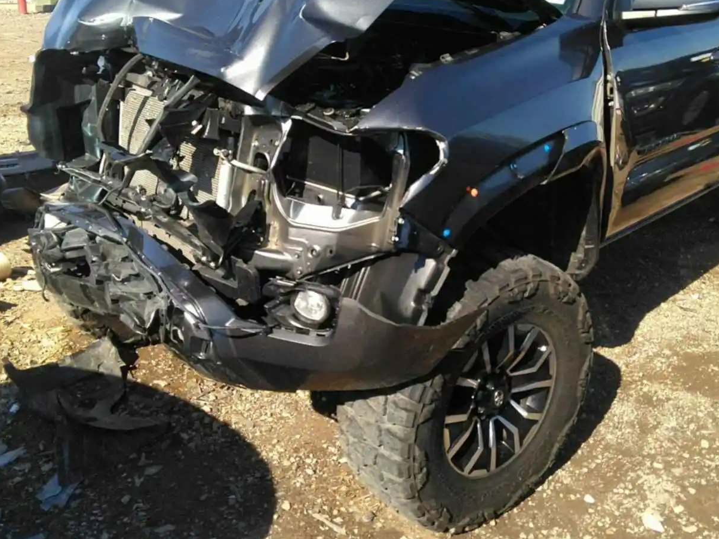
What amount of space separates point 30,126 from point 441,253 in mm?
2042

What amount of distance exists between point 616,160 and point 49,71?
233cm

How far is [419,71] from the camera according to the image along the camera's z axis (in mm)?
2425

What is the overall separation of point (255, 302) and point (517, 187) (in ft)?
2.91

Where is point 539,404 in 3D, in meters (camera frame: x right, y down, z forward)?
(0.65, 0.48, 2.90)

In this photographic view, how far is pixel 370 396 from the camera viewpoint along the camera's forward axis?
256 centimetres

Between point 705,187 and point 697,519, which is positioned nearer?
point 697,519

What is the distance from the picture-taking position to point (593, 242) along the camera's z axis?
9.97ft

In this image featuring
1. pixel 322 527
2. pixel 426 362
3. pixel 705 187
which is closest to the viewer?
pixel 426 362

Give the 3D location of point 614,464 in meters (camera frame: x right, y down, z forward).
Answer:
(1.02, 0.78, 3.21)

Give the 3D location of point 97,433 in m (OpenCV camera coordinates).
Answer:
(-1.00, 0.63, 3.18)

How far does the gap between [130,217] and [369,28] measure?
1.09 meters

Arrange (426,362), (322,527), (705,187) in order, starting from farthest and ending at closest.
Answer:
(705,187), (322,527), (426,362)

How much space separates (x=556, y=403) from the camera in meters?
2.92

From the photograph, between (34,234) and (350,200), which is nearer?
(350,200)

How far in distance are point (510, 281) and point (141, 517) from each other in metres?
1.51

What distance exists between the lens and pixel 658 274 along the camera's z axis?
4989 mm

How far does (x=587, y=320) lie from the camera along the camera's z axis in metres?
2.93

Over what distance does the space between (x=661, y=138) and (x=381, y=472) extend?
5.95 ft

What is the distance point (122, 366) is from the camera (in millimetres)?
3605

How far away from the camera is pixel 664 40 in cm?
319

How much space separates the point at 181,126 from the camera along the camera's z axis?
9.12 feet

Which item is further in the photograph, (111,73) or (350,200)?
(111,73)
